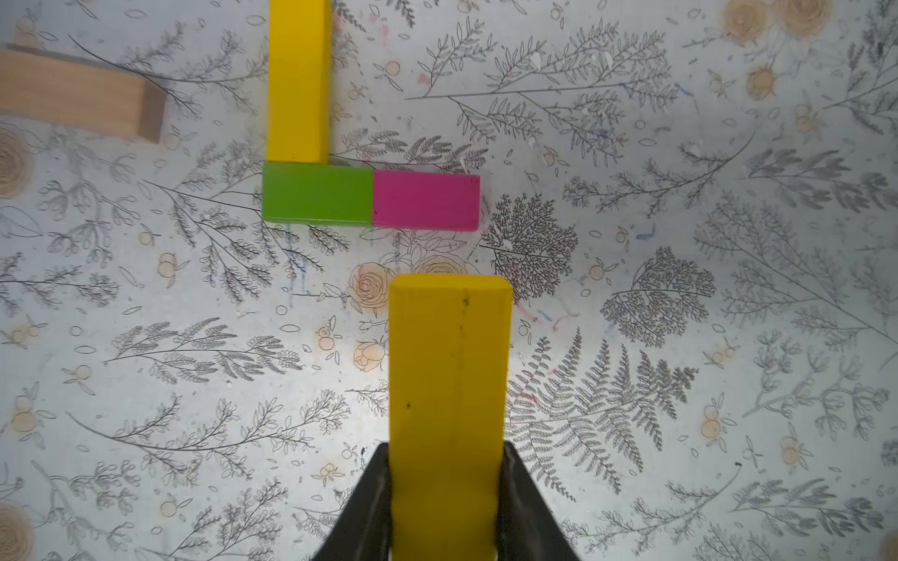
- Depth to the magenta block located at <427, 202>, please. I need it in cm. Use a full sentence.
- The range from the camera to the magenta block located at <427, 202> is 17.6 centimetres.
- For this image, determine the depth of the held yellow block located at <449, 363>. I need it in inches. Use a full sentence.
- In camera coordinates, the held yellow block located at <449, 363> has a depth of 2.9 inches.
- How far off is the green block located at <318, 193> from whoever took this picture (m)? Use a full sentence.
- Along the camera's viewing axis, the green block located at <318, 193> is 0.173 metres out.
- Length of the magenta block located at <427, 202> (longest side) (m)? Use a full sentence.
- The physical length of the magenta block located at <427, 202> comes to roughly 0.060 metres.
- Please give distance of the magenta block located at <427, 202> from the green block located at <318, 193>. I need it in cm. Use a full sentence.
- A string stretched from the magenta block located at <427, 202> to the green block located at <318, 193> would measure 6.0 centimetres.
